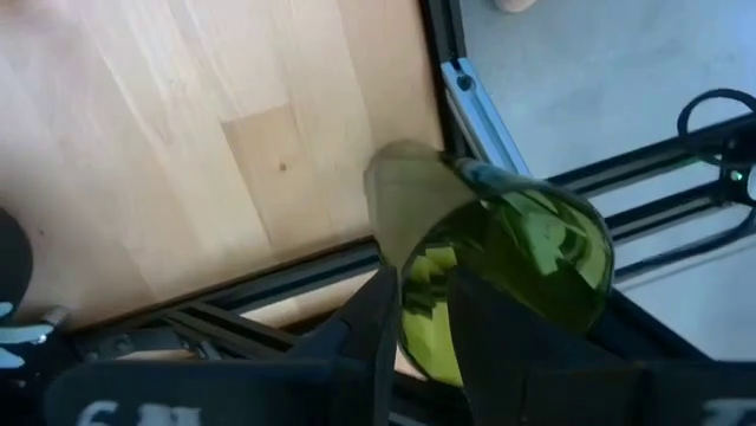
Does the black frame rails near (474,107) appear on the left or right relative to the tool tip? Reply in plain English.
The answer is right.

In the gripper's frame, where vertically is the black frame rails near (474,107) compared with the gripper's line of pointing (inches)? Reply in plain English.
I'd say 1.4 inches up.

How far past the fingertips, in the pointing direction, is the black frame rails near (474,107) (inches)? Reply in plain English.
6.7 inches ahead.

